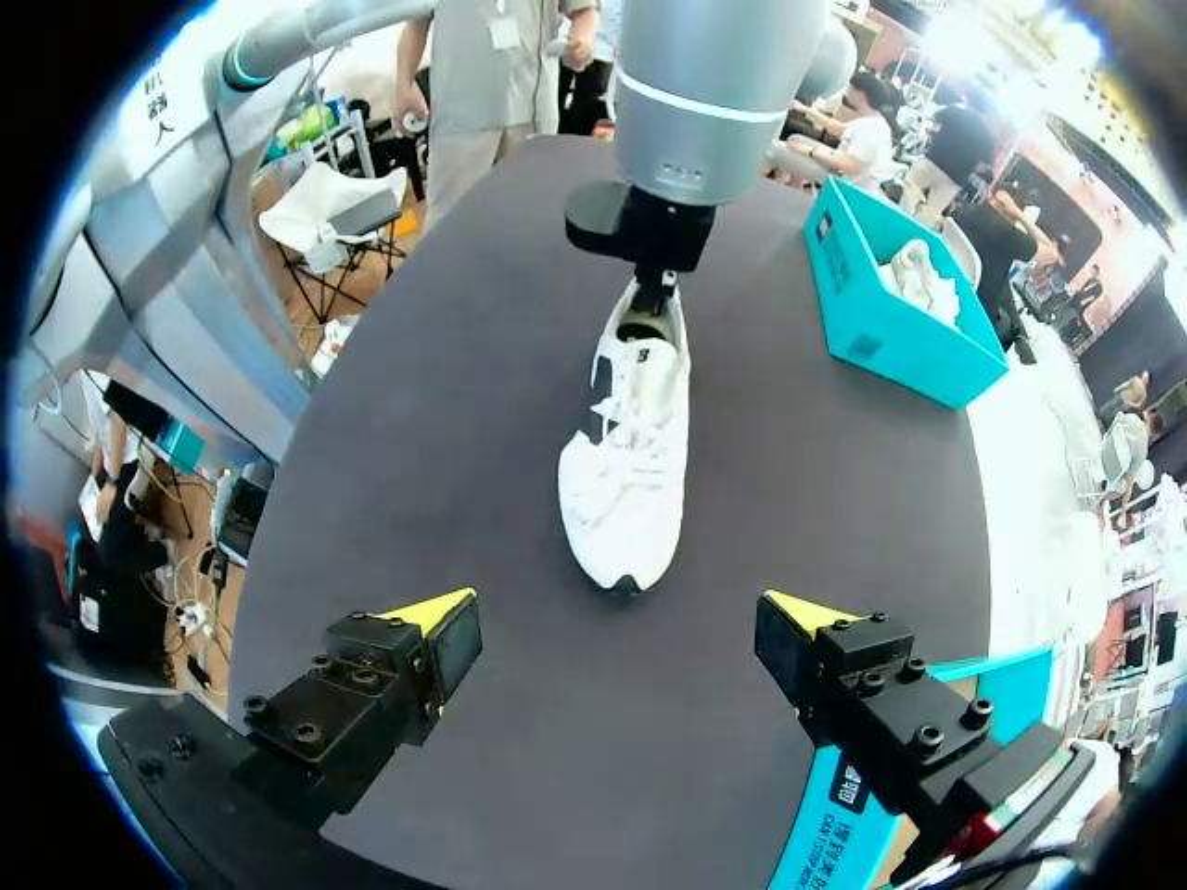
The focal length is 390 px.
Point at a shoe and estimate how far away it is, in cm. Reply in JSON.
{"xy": [620, 473], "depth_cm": 29.6}
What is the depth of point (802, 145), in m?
1.488
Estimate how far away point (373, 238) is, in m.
1.075
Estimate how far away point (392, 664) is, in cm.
6.1
